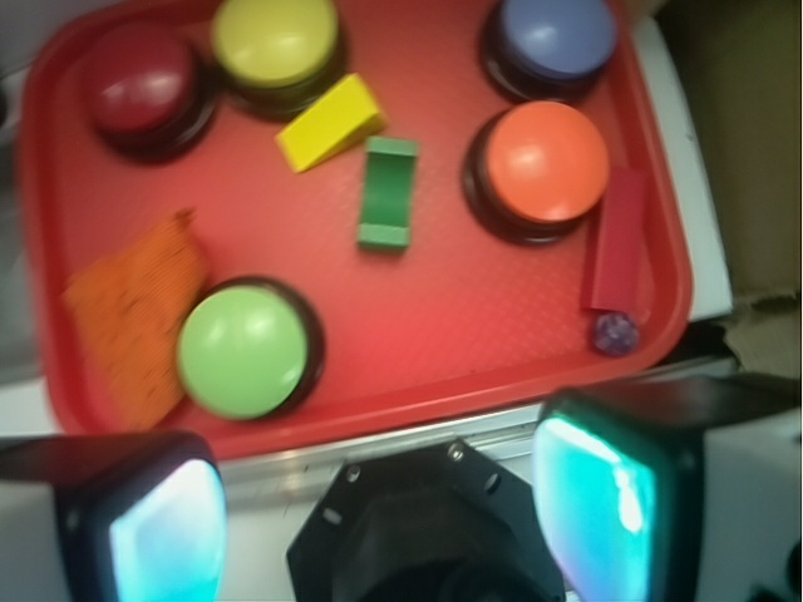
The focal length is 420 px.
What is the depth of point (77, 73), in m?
0.262
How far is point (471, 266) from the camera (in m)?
0.259
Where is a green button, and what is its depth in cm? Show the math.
Position in the image: (244, 351)
Opposite edges: (243, 286), (243, 418)
Apparent size = 418 - 286 = 132 px
Actual size ≈ 7.2 cm
Distance from the camera = focal length * actual size / apparent size = 420 * 7.2 / 132 = 22.9 cm
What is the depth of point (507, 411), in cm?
24.9
